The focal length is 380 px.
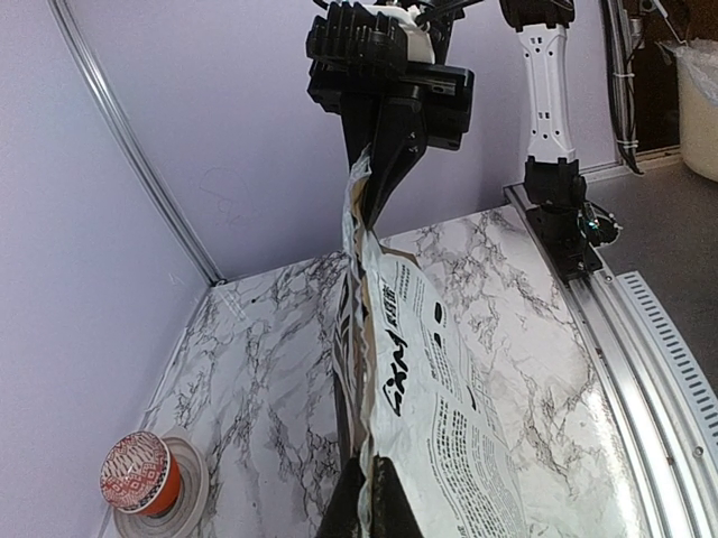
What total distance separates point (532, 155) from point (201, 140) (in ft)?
2.10

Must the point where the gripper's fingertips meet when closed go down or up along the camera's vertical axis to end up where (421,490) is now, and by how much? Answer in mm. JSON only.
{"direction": "down", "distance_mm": 26}

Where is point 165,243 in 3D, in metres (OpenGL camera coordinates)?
(-0.464, 0.076, -0.790)

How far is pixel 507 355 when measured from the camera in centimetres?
43.9

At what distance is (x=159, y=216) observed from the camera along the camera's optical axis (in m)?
0.79

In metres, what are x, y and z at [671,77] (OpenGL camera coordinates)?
(0.623, 0.406, -0.524)

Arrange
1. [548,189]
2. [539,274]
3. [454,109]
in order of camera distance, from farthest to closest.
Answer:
1. [539,274]
2. [548,189]
3. [454,109]

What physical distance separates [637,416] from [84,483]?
77.3 cm

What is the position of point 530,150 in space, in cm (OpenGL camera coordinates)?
(23.2, 17.9, -48.3)

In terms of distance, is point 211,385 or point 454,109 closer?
point 454,109

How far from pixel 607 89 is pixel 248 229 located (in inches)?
33.17

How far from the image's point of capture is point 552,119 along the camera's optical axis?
0.44m

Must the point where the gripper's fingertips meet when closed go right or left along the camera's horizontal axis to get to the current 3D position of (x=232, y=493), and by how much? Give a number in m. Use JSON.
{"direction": "left", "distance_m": 0.172}

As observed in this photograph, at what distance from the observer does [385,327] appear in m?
0.16

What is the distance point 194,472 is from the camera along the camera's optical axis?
439 millimetres

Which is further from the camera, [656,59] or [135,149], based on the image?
[135,149]

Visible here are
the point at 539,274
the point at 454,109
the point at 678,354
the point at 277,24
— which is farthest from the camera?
the point at 277,24

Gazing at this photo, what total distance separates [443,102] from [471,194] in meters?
0.57

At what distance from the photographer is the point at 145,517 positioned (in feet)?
1.29

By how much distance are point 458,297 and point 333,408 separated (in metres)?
0.24

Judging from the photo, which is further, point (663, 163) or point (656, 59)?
point (663, 163)

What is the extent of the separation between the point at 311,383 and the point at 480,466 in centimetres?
37.3

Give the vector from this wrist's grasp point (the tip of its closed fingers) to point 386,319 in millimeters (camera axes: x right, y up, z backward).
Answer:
(8, 33, -79)

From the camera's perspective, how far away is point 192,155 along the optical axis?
736 millimetres

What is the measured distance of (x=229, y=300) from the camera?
2.574 ft

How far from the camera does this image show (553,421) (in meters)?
0.35

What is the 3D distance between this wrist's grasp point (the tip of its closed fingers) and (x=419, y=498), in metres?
0.04
